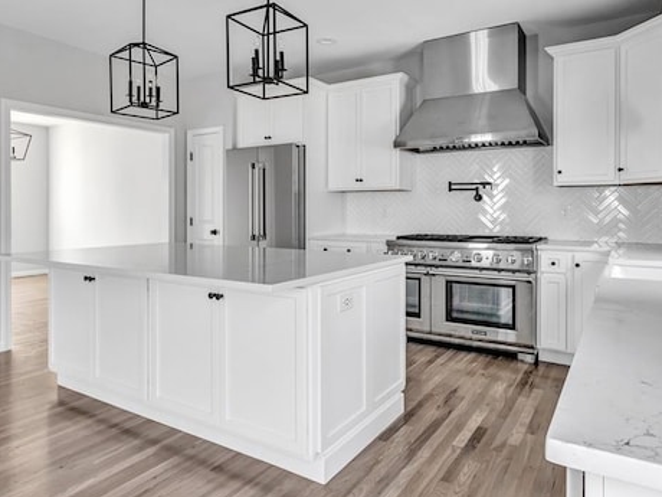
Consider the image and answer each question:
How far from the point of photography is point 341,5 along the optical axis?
3497 millimetres

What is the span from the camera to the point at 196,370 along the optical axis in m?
2.41

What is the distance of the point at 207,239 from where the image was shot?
5.47 m

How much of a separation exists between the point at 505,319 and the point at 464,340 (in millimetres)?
409

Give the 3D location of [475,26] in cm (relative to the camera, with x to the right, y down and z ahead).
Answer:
(121, -186, 377)

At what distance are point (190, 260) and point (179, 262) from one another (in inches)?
5.3

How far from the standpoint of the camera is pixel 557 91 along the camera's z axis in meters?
3.47

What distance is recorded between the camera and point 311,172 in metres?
4.72

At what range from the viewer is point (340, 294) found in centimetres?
218

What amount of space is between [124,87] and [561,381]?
4.96m

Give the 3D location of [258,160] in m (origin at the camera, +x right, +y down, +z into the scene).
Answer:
(-0.73, -0.90, 4.86)

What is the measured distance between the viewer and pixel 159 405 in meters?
2.59

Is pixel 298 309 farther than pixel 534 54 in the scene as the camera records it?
No

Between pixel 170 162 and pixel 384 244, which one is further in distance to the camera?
pixel 170 162

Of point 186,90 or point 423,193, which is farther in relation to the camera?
point 186,90

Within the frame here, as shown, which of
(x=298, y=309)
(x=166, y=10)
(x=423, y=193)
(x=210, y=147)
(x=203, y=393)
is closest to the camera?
(x=298, y=309)

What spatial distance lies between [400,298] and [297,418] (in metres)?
0.93

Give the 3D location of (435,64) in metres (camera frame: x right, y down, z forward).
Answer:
(0.95, -1.66, 4.10)

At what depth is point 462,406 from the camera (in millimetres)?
2789

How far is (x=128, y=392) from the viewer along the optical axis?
9.03 feet

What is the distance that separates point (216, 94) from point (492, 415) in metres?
4.48

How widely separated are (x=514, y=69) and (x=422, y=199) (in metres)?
1.48

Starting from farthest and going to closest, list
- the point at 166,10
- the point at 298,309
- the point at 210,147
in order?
1. the point at 210,147
2. the point at 166,10
3. the point at 298,309
